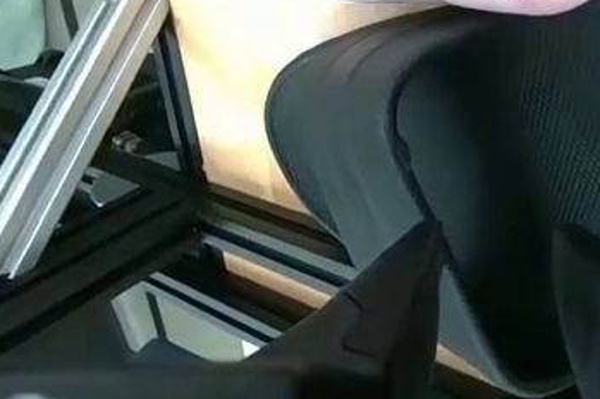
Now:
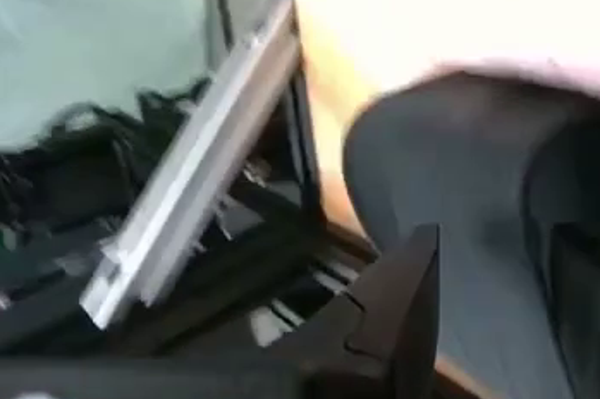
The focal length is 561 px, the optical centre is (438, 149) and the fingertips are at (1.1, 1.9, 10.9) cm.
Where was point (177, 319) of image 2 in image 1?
[42, 292]
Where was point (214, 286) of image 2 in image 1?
[86, 256]
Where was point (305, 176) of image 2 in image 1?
[181, 138]
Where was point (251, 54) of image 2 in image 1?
[111, 11]
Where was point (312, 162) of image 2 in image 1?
[188, 123]
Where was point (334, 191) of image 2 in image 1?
[216, 151]
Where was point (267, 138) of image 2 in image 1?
[132, 106]
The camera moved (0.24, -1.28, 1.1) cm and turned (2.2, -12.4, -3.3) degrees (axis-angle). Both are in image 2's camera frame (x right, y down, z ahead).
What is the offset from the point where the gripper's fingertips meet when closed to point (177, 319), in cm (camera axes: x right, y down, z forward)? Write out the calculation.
In image 1: (42, 292)
Lens distortion: small
With the camera's turn undone = (42, 292) rotated by (-2.2, 12.4, 3.3) degrees = (192, 280)
Shift in y = 280 - 319 = -39 px
Pixels from centre = 280 - 149 = 131 px
Depth = (focal length * move down - pixels from centre * move ahead) / shift = (561 * (-1.28) - 131 * 1.1) / (-39) = (-718.08 - 144.1) / (-39) = -862.18 / (-39) = 22.1 cm
Right of the camera = (x - centre x) * depth / focal length = (177 - 438) * 22.1 / 561 = -10.3 cm
Down from the camera = (y - centre y) * depth / focal length = (319 - 149) * 22.1 / 561 = 6.7 cm
Offset = (right, down, depth) - fingertips = (-10.3, 6.7, 22.1) - (1.1, 1.9, 10.9) = (-11.4, 4.8, 11.2) cm
Would closing now pinch that exact spot? no
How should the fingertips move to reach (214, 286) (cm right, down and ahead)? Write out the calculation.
In image 1: (86, 256)
Lens distortion: small
With the camera's turn undone = (86, 256) rotated by (-2.2, 12.4, 3.3) degrees = (230, 251)
Shift in y = 251 - 286 = -35 px
Pixels from centre = 251 - 149 = 102 px
Depth = (focal length * move down - pixels from centre * move ahead) / shift = (561 * (-1.28) - 102 * 1.1) / (-35) = (-718.08 - 112.2) / (-35) = -830.28 / (-35) = 23.7 cm
Right of the camera = (x - centre x) * depth / focal length = (214 - 438) * 23.7 / 561 = -9.5 cm
Down from the camera = (y - centre y) * depth / focal length = (286 - 149) * 23.7 / 561 = 5.8 cm
Offset = (right, down, depth) - fingertips = (-9.5, 5.8, 23.7) - (1.1, 1.9, 10.9) = (-10.6, 3.9, 12.8) cm
Would closing now pinch that exact spot? no
